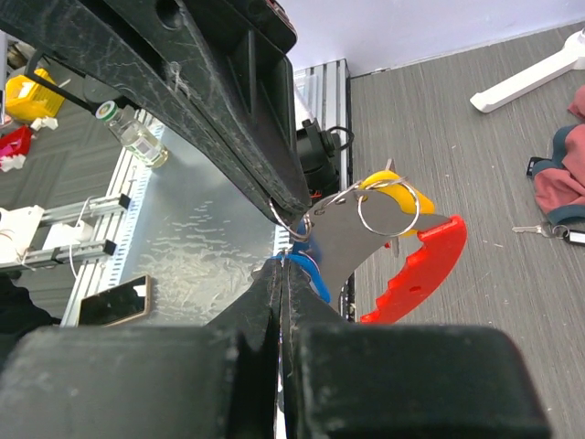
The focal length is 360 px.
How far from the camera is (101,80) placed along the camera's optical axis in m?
0.126

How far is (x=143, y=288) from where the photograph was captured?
2.192 feet

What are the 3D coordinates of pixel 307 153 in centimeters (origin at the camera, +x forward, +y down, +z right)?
(52.2, -10.2, 2.9)

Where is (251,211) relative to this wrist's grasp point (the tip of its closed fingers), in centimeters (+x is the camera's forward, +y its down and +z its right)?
(52.4, -4.0, -6.4)

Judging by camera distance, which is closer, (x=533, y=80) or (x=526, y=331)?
(x=526, y=331)

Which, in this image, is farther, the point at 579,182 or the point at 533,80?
the point at 533,80

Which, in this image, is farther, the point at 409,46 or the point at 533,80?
the point at 409,46

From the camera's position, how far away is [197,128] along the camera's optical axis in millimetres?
129

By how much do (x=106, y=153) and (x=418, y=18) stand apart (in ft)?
7.351

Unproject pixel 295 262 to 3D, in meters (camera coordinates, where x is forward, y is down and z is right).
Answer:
(0.139, 0.015, 0.003)

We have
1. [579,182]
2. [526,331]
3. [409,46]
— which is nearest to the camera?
[526,331]

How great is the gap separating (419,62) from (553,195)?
372 millimetres

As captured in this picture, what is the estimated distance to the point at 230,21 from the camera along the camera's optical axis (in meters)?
0.142

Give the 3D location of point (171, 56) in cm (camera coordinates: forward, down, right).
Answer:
(11.9, -5.6, -3.9)

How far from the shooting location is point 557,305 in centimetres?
43.2

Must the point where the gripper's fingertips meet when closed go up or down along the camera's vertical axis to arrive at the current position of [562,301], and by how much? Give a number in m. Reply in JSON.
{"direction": "down", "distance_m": 0.077}

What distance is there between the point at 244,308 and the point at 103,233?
0.816m

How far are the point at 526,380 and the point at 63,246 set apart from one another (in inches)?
36.80

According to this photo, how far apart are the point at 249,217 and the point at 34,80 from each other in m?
1.408

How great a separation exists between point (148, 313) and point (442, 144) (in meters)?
0.589

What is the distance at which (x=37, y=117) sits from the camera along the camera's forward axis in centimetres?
288.5

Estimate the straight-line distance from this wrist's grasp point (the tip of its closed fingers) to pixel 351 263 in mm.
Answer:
31

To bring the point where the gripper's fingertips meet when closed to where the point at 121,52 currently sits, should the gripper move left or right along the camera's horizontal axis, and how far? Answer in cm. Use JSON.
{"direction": "left", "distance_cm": 5.4}

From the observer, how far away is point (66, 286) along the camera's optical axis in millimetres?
1896

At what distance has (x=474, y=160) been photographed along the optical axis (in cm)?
55.9

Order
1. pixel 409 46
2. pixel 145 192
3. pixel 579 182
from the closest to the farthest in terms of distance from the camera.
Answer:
pixel 579 182
pixel 409 46
pixel 145 192

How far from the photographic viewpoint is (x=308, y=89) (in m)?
0.769
